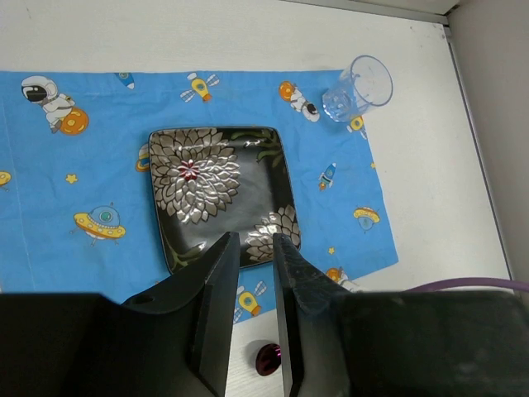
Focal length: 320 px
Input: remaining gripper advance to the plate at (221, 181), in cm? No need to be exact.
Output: Still 22 centimetres.
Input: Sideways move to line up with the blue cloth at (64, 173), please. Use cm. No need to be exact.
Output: From here, 23 centimetres left.
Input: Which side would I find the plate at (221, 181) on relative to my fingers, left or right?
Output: Pretty sure it's left.
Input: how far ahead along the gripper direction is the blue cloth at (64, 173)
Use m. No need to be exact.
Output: Approximately 0.18 metres.
